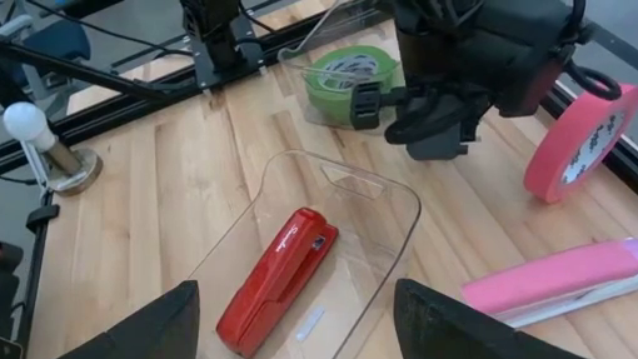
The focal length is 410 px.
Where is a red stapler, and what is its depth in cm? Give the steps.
Pixel: (267, 294)
Edge pixels: (229, 348), (321, 216)
Size in pixels = √((321 - 229)² + (348 - 216)²) = 161 px
True size ≈ 16.9 cm
Depth = focal length · true size / size in pixels = 410 · 16.9 / 161 = 43.0 cm
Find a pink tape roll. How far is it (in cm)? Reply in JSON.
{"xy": [586, 131], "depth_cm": 34.7}
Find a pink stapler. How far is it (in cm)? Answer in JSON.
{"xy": [594, 273], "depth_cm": 32.3}
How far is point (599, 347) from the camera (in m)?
0.345
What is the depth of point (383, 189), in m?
0.505
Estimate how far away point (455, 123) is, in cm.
36.4
